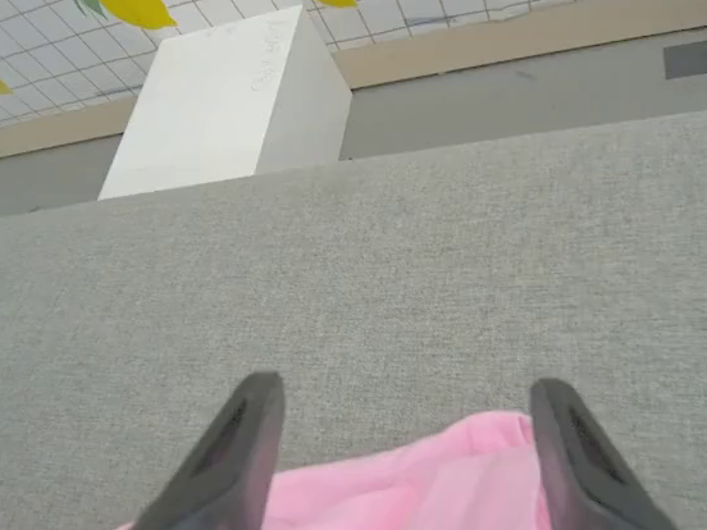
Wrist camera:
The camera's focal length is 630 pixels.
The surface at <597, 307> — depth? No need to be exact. 0.22 m.
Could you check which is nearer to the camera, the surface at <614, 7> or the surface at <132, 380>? The surface at <132, 380>.
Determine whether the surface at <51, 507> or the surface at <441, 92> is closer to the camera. The surface at <51, 507>.
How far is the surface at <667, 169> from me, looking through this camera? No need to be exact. 0.24 m.
